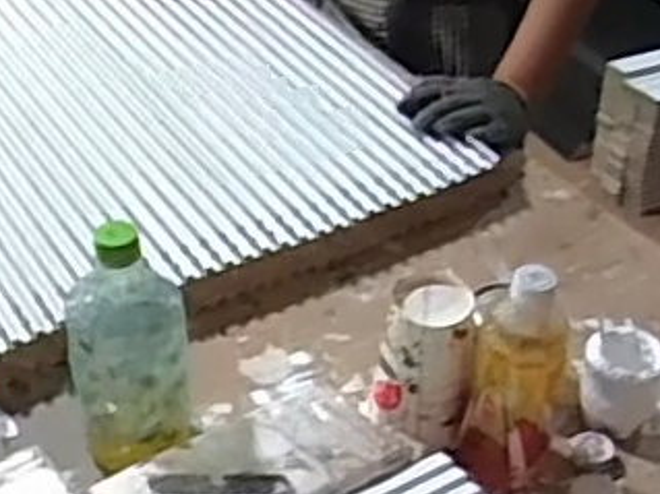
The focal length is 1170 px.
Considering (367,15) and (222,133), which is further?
(367,15)

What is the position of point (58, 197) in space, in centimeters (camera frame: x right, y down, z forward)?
(-25.2, -4.6, 110.4)

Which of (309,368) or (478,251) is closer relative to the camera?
(309,368)

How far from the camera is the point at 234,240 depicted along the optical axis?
1059mm

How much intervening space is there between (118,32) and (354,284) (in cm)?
47.9

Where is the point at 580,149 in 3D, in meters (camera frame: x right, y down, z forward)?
(0.555, -0.216, 2.584)

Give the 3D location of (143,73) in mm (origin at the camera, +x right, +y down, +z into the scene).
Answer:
(-205, -191, 1299)

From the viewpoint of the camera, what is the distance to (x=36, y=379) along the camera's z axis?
97.0 cm

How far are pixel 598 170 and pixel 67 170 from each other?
1664 mm

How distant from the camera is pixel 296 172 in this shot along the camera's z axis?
114.6 cm

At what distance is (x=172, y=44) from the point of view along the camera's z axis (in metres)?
1.35

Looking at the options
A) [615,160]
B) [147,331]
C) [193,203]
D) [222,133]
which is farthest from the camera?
[615,160]

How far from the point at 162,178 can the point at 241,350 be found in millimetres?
218

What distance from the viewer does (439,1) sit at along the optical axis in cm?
141.4

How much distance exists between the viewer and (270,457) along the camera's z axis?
0.83m

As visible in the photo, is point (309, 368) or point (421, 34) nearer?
point (309, 368)

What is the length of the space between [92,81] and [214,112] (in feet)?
0.48

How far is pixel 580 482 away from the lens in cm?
89.1

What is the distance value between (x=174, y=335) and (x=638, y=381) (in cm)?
35.1

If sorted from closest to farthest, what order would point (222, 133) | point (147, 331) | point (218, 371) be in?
point (147, 331), point (218, 371), point (222, 133)

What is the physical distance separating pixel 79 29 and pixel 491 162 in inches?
20.29

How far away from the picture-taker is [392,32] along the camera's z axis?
4.807ft

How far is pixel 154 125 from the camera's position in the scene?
4.019 ft
